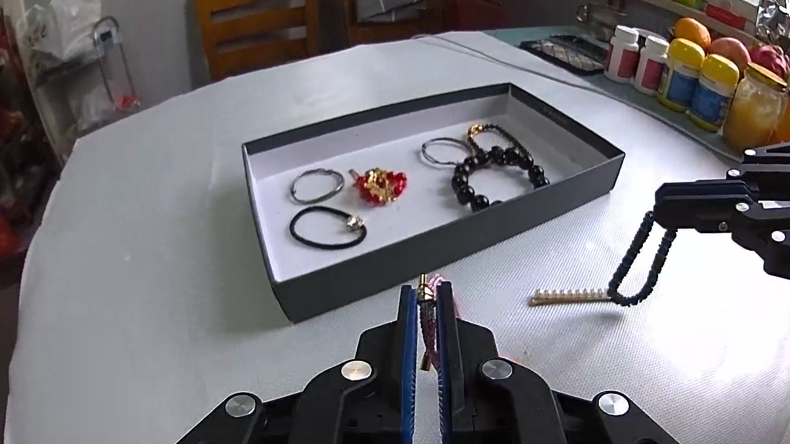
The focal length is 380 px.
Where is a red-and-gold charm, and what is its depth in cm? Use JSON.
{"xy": [381, 185], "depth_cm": 30.8}
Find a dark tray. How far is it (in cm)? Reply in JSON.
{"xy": [465, 248], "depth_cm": 25.1}
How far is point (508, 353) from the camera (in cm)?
20.2
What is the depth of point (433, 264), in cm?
24.4
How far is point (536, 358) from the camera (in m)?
0.20
